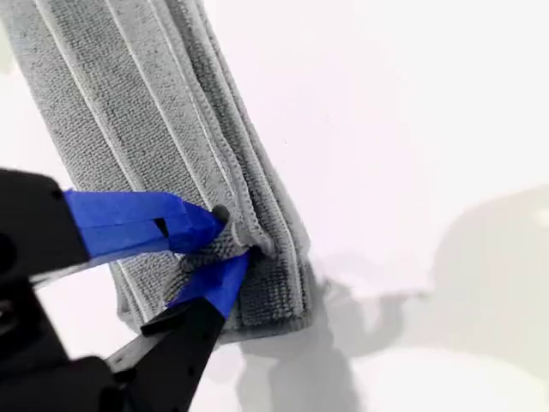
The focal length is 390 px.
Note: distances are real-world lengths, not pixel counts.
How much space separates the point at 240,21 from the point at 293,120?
4.0 centimetres

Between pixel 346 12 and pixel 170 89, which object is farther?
pixel 170 89

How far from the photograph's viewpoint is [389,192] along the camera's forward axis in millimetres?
127

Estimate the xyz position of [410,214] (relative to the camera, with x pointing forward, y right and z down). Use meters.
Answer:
(0.125, 0.043, 0.003)

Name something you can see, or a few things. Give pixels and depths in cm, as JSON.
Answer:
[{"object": "towel", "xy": [146, 130], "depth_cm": 15.8}]

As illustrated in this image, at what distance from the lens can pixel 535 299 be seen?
11.4cm

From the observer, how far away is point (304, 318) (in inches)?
5.80

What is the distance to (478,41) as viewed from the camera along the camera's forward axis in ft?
0.345

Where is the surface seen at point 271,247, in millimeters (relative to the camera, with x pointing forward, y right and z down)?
(144, -2, 16)

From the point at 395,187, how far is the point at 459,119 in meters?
0.027

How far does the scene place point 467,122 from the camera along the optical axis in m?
0.111

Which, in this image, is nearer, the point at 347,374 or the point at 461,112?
the point at 461,112

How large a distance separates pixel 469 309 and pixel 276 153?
83 millimetres

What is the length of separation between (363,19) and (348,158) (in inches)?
1.67

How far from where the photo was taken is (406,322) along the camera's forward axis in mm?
134

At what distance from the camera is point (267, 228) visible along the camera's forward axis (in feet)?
0.482

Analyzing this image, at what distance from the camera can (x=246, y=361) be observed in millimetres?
169
